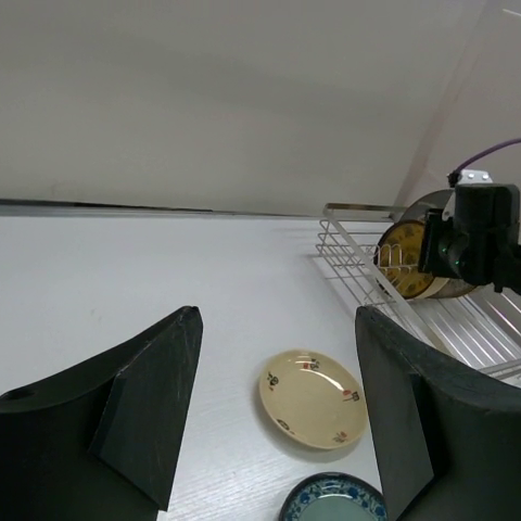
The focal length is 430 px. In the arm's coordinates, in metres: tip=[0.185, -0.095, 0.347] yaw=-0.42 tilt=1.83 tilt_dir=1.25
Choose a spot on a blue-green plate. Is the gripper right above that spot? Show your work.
Blue-green plate: at (329, 496)
Going straight down, the gripper lands: below the image
Offset right in the image ~ 0.159 m
Offset up in the image ~ 0.116 m
Image right, in the arm's axes = (cos(yaw), sin(yaw)) = (cos(-0.42), sin(-0.42)) = (0.913, -0.408)
Image up, in the arm's axes = (-sin(yaw), cos(yaw)) = (0.408, 0.913)
Move = offset right * image right + offset up * image up = 0.159 * (0.913, -0.408) + 0.116 * (0.408, 0.913) = (0.192, 0.041) m
Goal = tip + move = (0.185, -0.095) + (0.192, 0.041) = (0.377, -0.054) m
Distance to move = sqrt(0.192**2 + 0.041**2) = 0.196 m
Lined up (within 0.02 m)? 0.196 >= 0.02, so no
